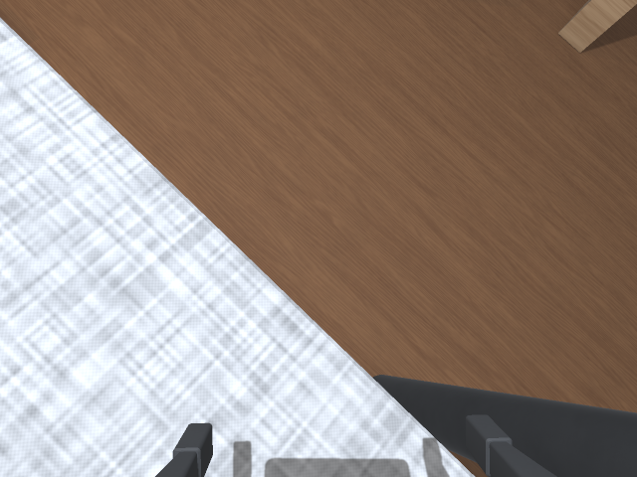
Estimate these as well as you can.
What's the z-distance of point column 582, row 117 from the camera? 123.1 cm
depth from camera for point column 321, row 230 97.3 cm
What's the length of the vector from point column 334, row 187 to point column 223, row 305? 82.7 cm
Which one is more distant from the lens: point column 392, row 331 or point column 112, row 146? point column 392, row 331
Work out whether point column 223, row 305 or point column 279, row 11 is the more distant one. point column 279, row 11
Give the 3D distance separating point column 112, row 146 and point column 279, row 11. 106.8 cm
